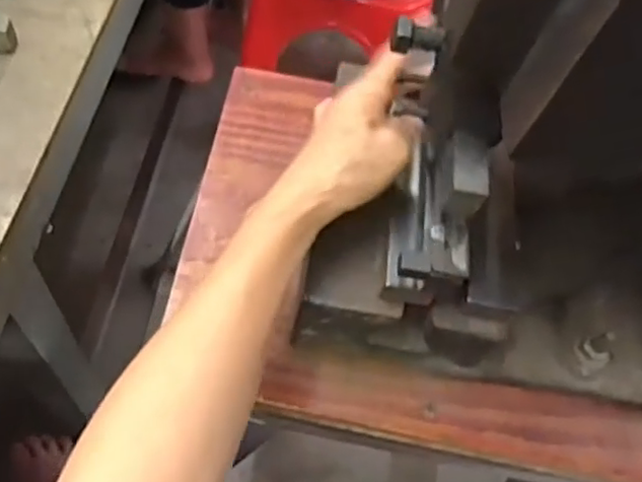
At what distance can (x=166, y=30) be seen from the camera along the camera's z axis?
1123mm

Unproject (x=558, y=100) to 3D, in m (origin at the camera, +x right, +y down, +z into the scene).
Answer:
(0.091, -0.055, 0.254)

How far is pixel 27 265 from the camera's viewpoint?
49.2 cm

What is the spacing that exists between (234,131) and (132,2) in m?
0.186

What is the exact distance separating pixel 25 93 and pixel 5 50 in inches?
1.68

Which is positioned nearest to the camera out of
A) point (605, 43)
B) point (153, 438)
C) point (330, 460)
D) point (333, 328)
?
point (605, 43)

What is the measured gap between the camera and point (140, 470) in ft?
0.891

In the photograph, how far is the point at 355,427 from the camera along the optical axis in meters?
0.460

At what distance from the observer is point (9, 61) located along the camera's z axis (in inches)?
19.55

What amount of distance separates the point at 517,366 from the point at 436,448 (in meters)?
0.080

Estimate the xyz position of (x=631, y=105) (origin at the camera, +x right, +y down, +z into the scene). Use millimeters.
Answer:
(116, -52, 250)

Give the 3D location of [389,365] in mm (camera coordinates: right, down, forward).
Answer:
(47, 88, 469)

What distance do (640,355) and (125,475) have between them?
371mm

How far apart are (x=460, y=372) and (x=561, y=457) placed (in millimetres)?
84

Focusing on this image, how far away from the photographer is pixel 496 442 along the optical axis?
0.459m

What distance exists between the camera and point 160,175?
1.134 metres

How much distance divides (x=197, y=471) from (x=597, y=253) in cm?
27.2

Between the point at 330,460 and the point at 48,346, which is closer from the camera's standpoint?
the point at 48,346

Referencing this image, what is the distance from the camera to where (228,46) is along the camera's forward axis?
1310 millimetres

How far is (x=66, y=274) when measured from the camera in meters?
1.091

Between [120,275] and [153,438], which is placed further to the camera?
[120,275]

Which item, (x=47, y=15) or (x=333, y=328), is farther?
(x=47, y=15)

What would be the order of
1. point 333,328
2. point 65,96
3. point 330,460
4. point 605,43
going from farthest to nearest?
1. point 330,460
2. point 65,96
3. point 333,328
4. point 605,43
